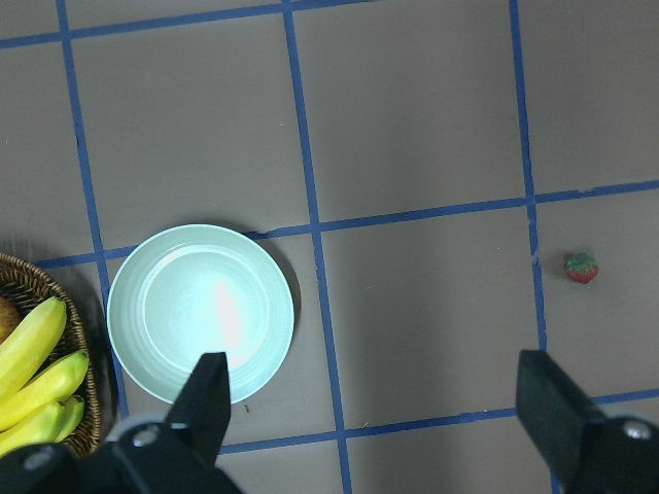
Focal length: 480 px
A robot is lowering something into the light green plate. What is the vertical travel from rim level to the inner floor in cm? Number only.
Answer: 2
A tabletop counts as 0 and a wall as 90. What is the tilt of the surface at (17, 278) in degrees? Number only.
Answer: 34
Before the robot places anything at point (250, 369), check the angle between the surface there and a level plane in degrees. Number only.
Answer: 23
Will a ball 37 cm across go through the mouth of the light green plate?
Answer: no
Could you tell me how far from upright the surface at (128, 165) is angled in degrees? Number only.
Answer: 90
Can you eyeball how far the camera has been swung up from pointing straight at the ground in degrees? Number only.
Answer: 5
